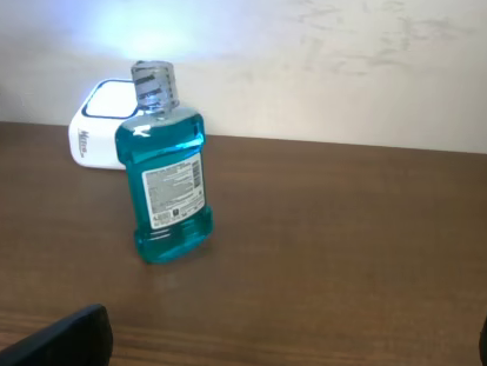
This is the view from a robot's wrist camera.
Where does the bottle at pixel column 160, row 138 sit, left or right, with respect to the gripper? Answer: left
Along the line the hand is pointing, how far ahead of the fingertips does the bottle at pixel column 160, row 138 lie? In mm, please. Just the number. Answer: 220
